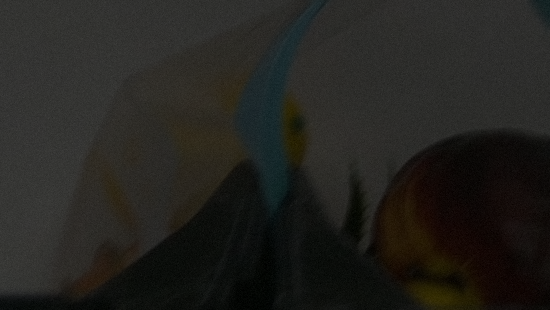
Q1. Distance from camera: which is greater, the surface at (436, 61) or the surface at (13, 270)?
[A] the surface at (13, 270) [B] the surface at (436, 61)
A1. B

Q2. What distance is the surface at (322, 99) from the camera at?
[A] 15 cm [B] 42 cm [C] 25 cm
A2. B

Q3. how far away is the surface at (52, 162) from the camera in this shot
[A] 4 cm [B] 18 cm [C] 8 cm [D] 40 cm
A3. D

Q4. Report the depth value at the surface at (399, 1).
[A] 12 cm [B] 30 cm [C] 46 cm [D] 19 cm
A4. C

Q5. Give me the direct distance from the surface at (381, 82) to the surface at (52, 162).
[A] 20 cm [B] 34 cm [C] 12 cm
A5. A

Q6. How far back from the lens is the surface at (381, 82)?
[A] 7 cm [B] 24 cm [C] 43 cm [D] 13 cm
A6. C

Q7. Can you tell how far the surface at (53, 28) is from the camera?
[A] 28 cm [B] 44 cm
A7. B

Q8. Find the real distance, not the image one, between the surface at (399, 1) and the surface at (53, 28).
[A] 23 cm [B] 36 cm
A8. A

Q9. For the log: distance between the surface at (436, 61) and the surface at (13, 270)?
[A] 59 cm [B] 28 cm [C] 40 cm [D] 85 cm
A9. B

